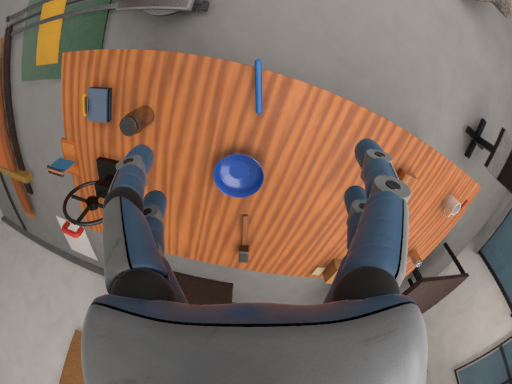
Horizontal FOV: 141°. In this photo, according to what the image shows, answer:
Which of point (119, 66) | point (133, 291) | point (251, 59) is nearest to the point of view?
point (133, 291)

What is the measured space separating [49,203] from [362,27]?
3980 mm

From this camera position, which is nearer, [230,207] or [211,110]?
[211,110]

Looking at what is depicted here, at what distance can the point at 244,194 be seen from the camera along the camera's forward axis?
77.8 centimetres

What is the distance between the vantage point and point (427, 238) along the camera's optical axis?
1.05 metres

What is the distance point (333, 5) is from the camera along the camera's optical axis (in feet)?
2.99

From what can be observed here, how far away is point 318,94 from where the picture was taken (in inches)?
23.81

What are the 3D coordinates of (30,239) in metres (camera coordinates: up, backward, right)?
(-0.954, -2.299, -4.528)

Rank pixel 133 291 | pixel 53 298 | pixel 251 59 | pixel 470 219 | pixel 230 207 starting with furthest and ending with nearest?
1. pixel 470 219
2. pixel 53 298
3. pixel 251 59
4. pixel 230 207
5. pixel 133 291

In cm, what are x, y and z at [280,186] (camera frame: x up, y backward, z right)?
(2.2, -81.3, 9.6)

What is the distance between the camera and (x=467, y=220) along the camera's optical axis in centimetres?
211.9

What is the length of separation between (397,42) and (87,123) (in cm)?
197.0

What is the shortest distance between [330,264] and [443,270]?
14.178ft

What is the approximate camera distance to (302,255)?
42.17 inches

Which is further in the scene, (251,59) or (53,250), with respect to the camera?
(53,250)

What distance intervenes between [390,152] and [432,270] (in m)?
4.11

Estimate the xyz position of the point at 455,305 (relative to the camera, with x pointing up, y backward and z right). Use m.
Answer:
(-2.314, -2.352, 4.068)

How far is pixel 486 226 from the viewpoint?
217.6cm

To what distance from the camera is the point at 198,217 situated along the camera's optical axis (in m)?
0.91

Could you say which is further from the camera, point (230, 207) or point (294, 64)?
point (294, 64)

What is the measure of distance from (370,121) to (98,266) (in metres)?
4.01

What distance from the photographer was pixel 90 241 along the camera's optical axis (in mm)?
2284

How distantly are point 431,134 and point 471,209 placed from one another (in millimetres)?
1994
